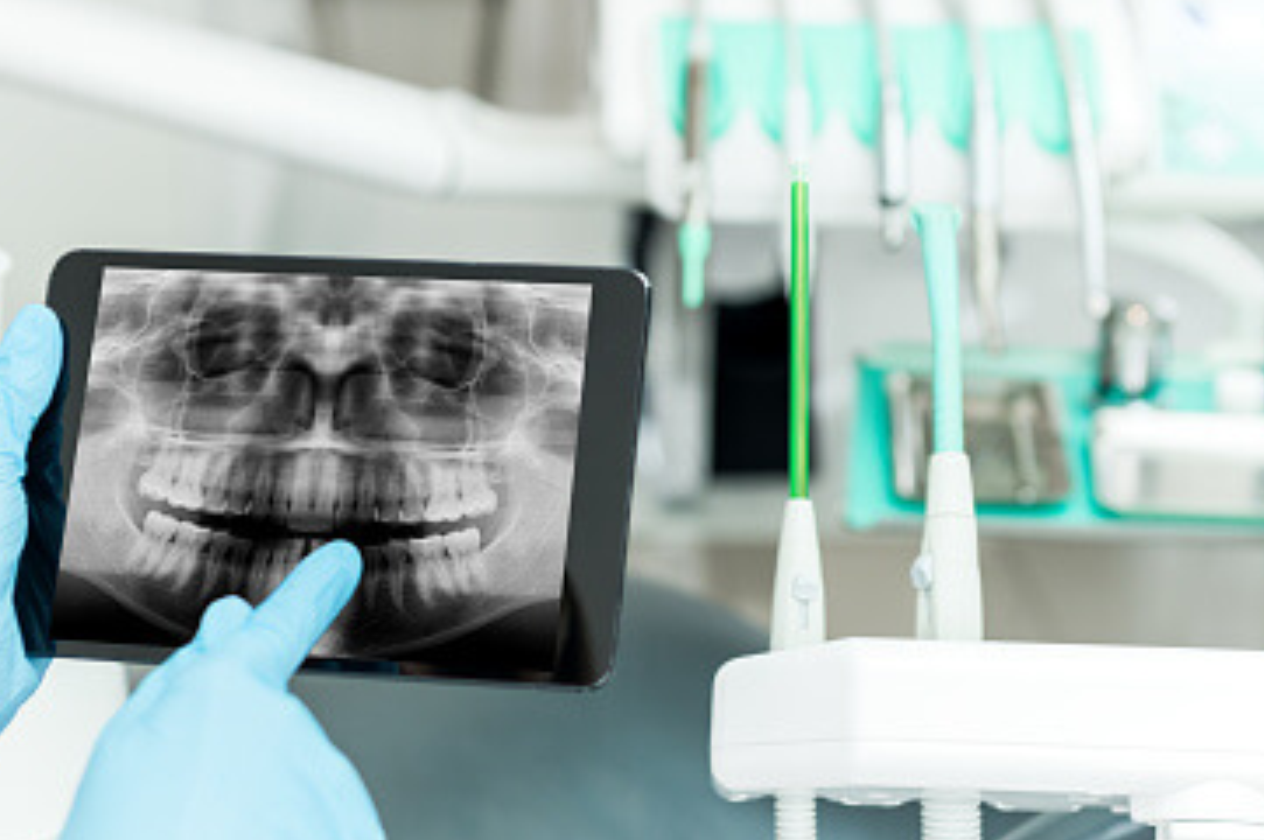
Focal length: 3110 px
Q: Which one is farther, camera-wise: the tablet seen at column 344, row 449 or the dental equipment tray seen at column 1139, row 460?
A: the dental equipment tray
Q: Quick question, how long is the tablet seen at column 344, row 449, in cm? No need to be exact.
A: 21 centimetres
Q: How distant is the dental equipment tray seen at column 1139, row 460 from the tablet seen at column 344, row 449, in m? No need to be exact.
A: 0.58 metres
